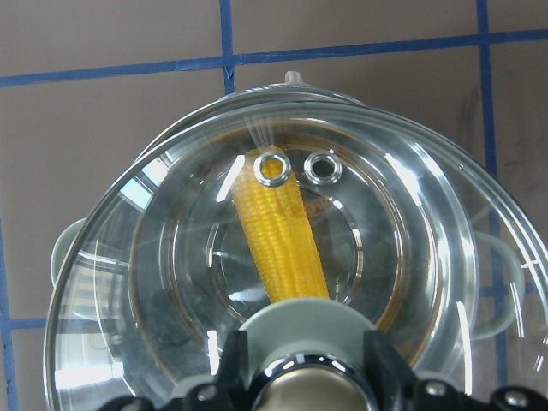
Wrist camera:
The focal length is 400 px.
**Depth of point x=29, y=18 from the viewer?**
About 0.380 meters.

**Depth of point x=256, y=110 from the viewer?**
About 0.201 meters.

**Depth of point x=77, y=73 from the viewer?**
About 0.380 meters.

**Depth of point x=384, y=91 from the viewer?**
About 0.373 meters.

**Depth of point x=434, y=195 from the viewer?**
About 0.229 meters.

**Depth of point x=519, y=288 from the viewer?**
About 0.212 meters.

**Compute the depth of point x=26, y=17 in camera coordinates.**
It's roughly 0.380 meters from the lens.

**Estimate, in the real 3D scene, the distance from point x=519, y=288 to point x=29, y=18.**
Somewhere around 0.465 meters.

